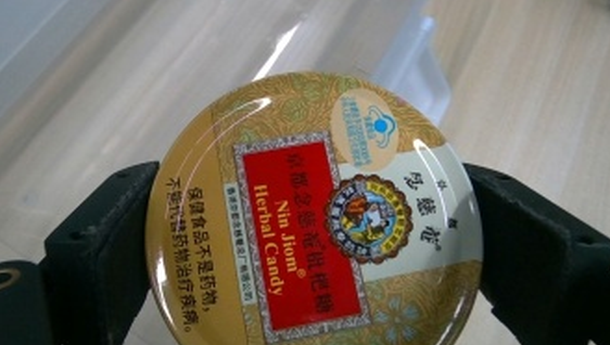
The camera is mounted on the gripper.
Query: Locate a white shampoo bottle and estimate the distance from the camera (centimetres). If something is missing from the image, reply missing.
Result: missing
